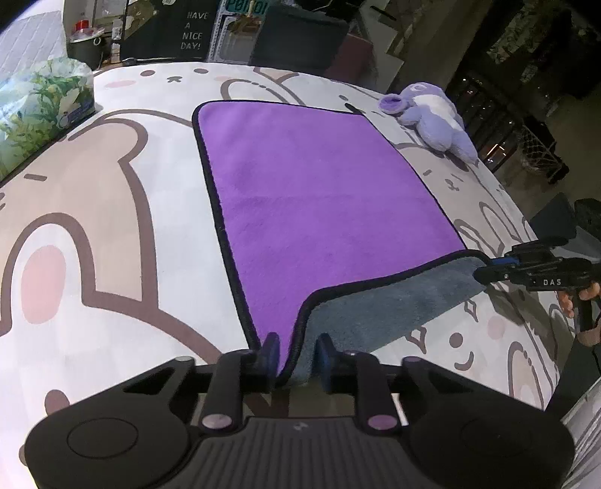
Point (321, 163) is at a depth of 0.286m.
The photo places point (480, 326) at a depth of 0.256m.
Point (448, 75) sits 2.009m from the camera.
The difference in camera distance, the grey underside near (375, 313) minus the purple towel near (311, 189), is -0.060m.
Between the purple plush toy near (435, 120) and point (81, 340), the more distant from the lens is the purple plush toy near (435, 120).
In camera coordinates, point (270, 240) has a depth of 0.209m.
